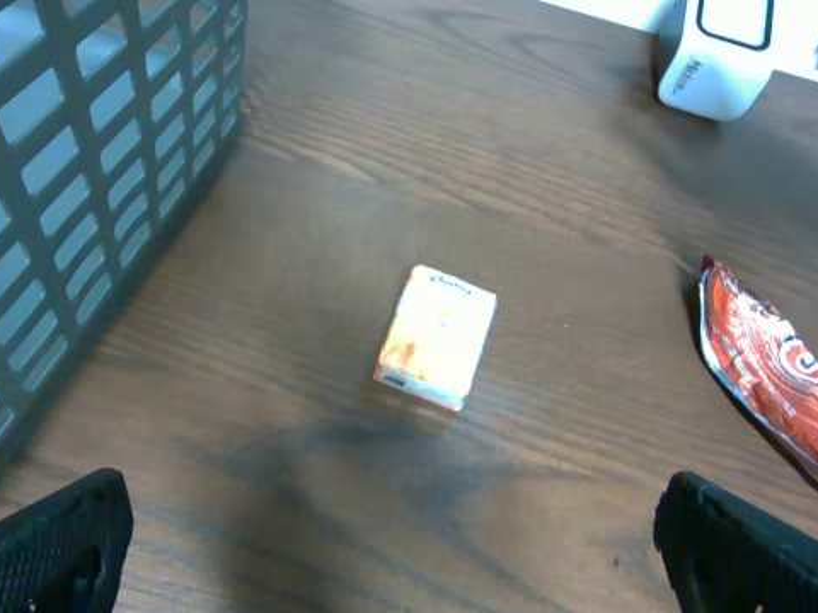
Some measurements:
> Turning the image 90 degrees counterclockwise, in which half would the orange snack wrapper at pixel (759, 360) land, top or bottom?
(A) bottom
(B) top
B
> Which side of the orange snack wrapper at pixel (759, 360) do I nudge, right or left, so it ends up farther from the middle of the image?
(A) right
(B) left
B
